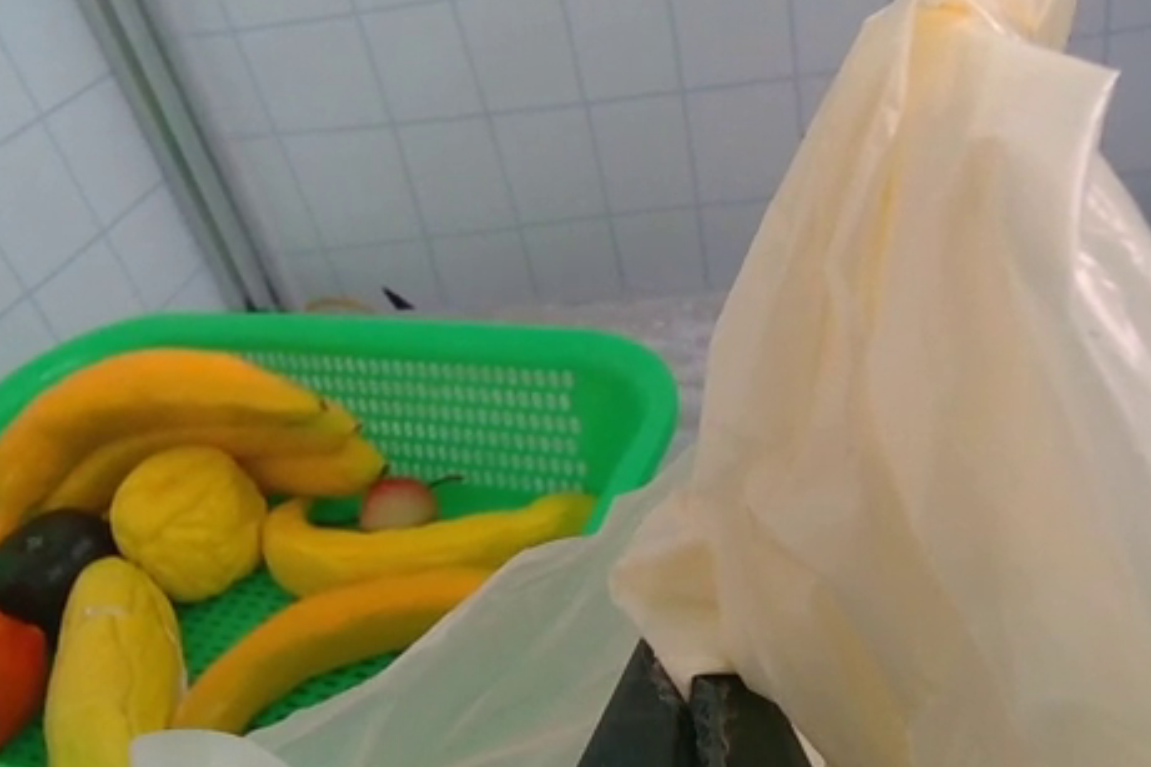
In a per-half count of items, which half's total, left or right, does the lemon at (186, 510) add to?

Left.

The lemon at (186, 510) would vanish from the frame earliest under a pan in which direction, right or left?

Right.

